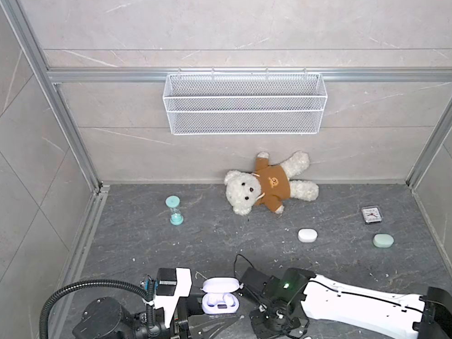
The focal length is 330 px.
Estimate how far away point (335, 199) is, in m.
1.19
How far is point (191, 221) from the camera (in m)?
1.13
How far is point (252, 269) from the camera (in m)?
0.66
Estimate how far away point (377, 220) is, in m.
1.11
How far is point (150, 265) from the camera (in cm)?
101.5
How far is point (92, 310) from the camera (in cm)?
46.3
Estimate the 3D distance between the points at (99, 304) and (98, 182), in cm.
88.3
